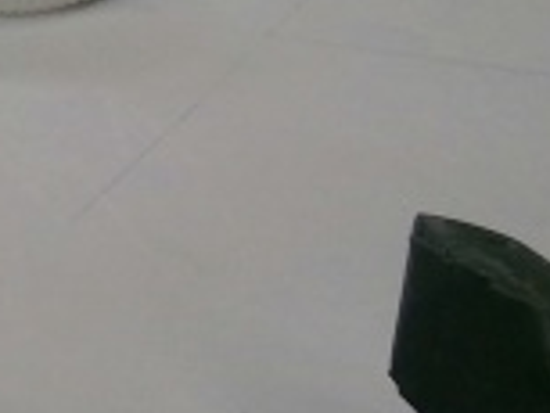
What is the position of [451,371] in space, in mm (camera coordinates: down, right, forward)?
(19, 19, 95)

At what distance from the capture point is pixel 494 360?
87 millimetres

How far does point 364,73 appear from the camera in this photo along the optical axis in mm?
291

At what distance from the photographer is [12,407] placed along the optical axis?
169 millimetres

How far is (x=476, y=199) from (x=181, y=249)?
8.2 centimetres

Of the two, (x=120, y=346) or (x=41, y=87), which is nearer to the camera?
(x=120, y=346)

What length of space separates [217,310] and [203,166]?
64 mm

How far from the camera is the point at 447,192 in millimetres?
236

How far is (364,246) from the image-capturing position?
0.709 feet

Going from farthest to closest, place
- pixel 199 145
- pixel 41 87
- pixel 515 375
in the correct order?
pixel 41 87 → pixel 199 145 → pixel 515 375

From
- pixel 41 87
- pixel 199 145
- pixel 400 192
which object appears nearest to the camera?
pixel 400 192

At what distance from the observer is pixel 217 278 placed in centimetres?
20.5

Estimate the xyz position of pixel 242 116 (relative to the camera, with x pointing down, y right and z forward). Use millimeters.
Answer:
(-30, -12, 269)

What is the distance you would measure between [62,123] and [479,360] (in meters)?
0.21

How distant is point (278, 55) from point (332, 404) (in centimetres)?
16.5

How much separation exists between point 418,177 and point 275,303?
0.07 meters

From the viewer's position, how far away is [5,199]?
0.760ft

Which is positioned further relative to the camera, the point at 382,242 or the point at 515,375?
the point at 382,242

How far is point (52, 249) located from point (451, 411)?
144 mm

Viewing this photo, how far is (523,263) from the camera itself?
92 millimetres

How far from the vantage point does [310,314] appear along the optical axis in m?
0.20

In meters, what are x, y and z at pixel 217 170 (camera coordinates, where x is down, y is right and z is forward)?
(-0.011, -0.018, 0.245)

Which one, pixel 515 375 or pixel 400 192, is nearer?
pixel 515 375
